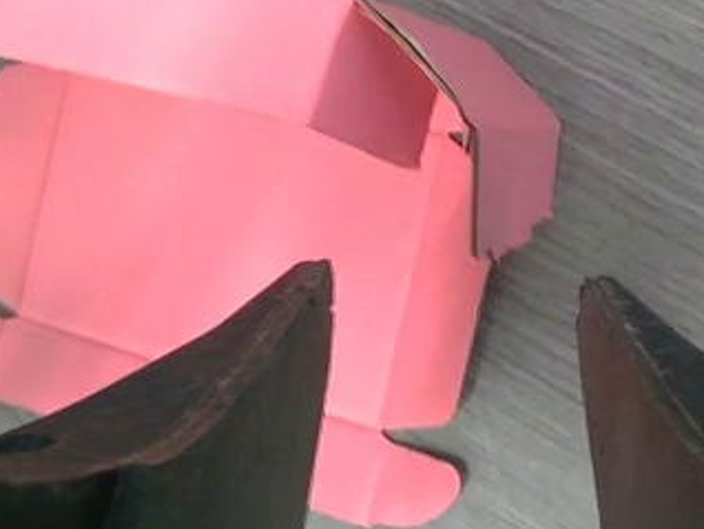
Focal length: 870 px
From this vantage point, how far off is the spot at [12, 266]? Its depth is about 271 mm.
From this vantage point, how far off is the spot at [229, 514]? Its depth is about 91 mm.
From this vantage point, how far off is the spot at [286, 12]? Its depth is about 145 mm.
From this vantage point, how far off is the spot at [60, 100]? Its depth is about 262 mm.
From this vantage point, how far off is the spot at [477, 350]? Its depth is about 221 mm.
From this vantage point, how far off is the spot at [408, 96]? Its depth is about 166 mm.
